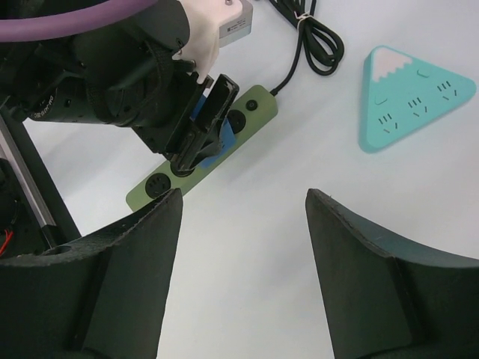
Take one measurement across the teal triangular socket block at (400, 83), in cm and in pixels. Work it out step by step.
Actual size ~ 12.6 cm
Opposite edges: (380, 46), (424, 126)
Size in pixels = sqrt((424 - 380)**2 + (126 - 46)**2) = 91 px
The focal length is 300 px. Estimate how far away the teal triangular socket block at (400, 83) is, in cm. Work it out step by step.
Distance = focal length * actual size / size in pixels = 300 * 12.6 / 91 = 41.5 cm
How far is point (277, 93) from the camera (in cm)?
46.6
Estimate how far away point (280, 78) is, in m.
0.47
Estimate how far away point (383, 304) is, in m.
0.07
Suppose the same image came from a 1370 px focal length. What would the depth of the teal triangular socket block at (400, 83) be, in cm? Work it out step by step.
Distance = focal length * actual size / size in pixels = 1370 * 12.6 / 91 = 189.7 cm
